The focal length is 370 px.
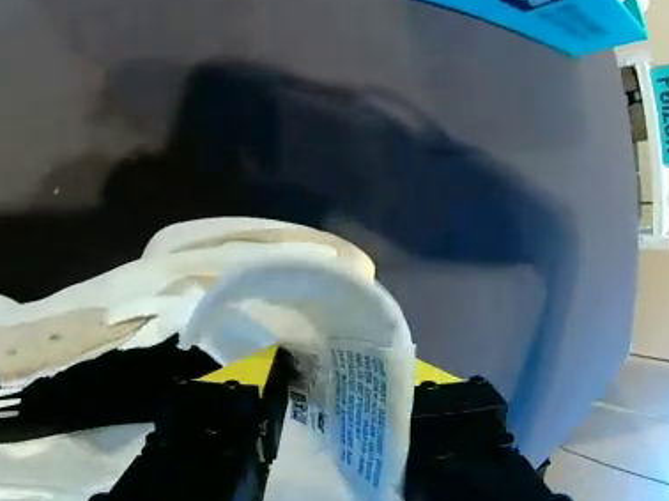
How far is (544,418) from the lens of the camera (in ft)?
1.46

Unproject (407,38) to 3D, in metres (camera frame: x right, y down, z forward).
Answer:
(0.061, -0.172, 0.265)

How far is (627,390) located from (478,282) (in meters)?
2.02

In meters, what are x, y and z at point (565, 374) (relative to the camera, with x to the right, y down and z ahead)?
(0.344, 0.196, 0.462)

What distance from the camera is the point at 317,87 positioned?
0.757 feet

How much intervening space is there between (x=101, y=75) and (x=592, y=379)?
0.79 meters

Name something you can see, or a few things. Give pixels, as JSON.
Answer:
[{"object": "tongue", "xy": [358, 432]}]

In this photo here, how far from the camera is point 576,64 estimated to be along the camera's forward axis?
434 mm

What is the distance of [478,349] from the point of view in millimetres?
339

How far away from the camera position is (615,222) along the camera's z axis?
0.53 m

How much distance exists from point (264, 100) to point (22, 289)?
18.7cm

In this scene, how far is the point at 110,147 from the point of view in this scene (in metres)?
0.17

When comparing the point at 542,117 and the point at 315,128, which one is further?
the point at 542,117

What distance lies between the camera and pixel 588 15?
27.4cm

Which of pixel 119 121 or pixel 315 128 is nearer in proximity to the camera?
pixel 119 121

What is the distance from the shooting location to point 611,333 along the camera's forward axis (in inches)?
22.43

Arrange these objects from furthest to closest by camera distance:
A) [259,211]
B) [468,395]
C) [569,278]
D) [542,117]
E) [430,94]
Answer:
[569,278]
[542,117]
[430,94]
[259,211]
[468,395]

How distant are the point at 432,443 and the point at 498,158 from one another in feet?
1.05
